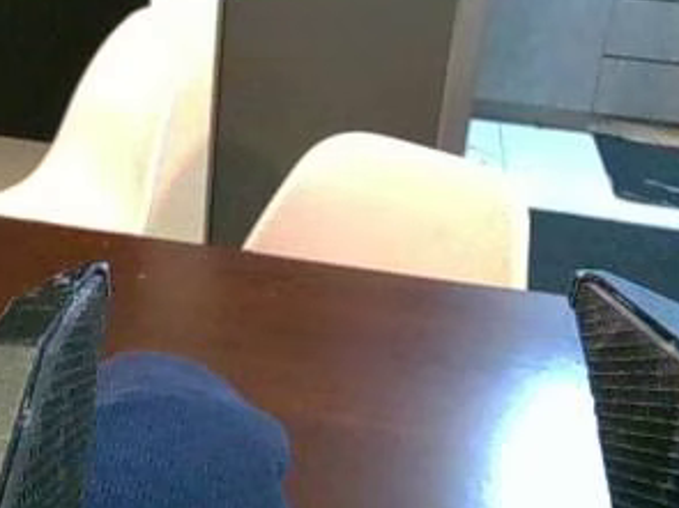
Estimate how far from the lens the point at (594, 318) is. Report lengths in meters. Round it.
0.11 m.
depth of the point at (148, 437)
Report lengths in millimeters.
Somewhere near 178 mm.
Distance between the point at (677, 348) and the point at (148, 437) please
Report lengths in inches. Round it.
The distance is about 4 in.
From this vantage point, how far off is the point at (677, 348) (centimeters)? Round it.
Around 9 cm.
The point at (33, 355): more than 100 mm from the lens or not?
no
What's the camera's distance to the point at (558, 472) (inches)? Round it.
Maybe 17 in.
